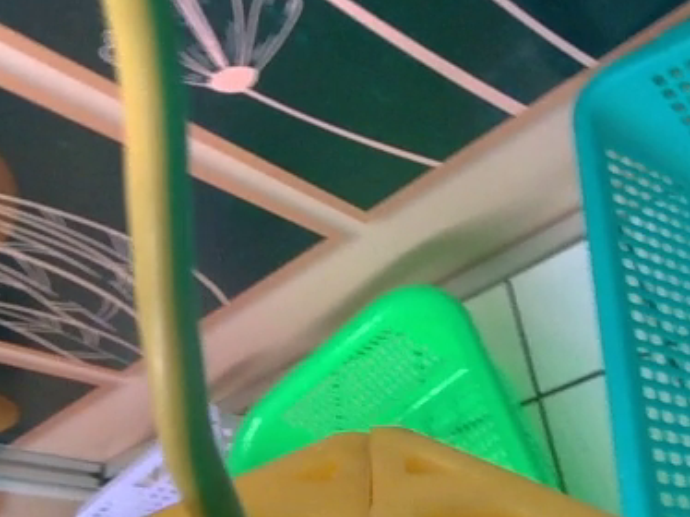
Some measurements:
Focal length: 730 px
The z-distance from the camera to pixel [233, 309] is 668 millimeters.
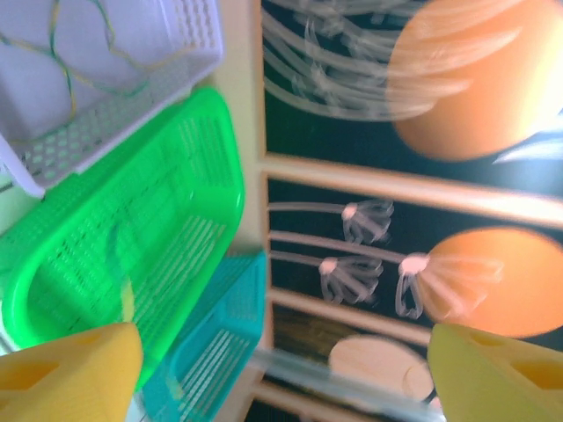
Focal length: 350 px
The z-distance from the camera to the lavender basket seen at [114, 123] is 363 millimeters.
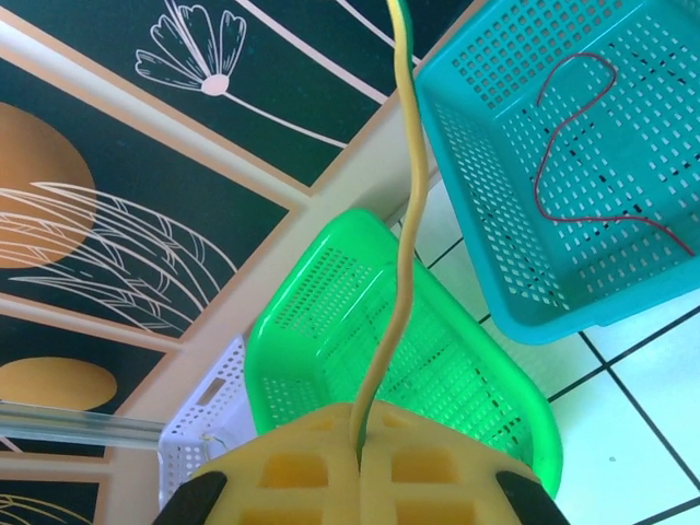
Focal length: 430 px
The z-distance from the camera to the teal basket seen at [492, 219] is 382 millimeters.
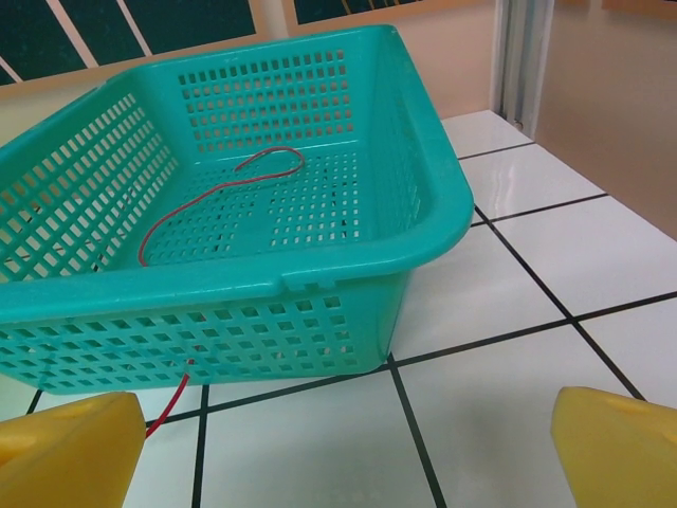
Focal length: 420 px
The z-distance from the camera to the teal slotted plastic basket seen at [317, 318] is 162 millimeters.
